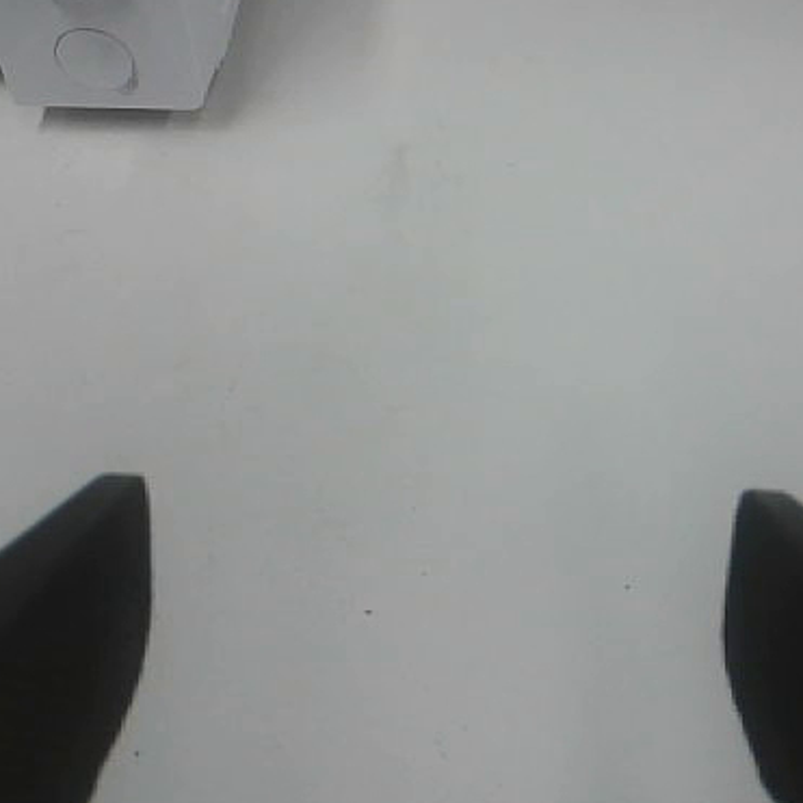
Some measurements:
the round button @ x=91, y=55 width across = 1.4 inches
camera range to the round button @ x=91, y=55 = 19.7 inches
